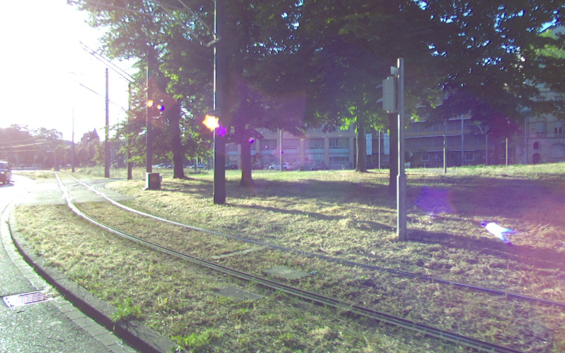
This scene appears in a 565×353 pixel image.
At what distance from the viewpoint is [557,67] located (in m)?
8.35

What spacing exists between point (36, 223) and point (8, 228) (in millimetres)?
746

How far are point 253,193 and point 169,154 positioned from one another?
11832 millimetres

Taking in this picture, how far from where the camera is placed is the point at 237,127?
1688 centimetres

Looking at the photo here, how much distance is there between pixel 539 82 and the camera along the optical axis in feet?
32.3

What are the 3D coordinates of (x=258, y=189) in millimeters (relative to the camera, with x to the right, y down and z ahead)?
(-1046, 548, 18366)

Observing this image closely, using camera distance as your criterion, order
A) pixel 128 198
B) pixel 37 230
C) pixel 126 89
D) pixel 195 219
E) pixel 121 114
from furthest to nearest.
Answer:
pixel 126 89 > pixel 121 114 > pixel 128 198 > pixel 195 219 > pixel 37 230

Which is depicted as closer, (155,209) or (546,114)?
(546,114)

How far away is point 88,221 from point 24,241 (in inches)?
100

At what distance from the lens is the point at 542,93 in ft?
27.6

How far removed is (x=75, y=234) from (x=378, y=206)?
704cm

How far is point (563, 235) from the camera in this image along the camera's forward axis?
6.04m

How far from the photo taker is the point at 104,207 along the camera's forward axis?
594 inches

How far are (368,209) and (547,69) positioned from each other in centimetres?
530

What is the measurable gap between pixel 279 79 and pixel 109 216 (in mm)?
7272

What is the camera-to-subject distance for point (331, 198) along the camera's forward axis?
12559mm

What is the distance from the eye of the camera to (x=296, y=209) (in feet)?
35.6

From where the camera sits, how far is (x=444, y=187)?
586 inches

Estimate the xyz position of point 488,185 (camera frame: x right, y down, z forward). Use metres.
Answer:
(7.30, 0.32, 13.80)

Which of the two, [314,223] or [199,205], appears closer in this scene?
[314,223]

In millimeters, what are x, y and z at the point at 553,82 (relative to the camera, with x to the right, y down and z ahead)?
(6540, -2210, 9211)

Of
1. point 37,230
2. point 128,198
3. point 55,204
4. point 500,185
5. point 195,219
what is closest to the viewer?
point 37,230

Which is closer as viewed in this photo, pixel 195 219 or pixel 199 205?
pixel 195 219
